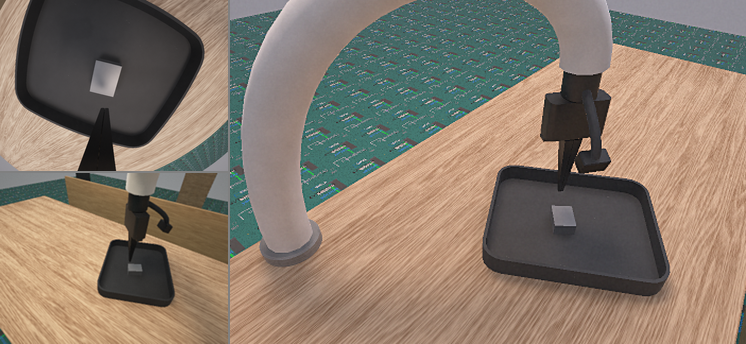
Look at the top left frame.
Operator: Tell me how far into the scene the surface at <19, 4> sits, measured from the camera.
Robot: About 0.128m.
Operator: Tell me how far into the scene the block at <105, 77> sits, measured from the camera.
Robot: About 0.162m.
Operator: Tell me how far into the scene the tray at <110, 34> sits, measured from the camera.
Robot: About 0.158m.
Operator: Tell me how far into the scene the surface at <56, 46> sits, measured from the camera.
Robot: About 0.164m.
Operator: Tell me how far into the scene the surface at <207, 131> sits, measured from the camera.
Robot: About 0.254m.
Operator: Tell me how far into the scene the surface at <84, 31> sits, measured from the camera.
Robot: About 0.157m.
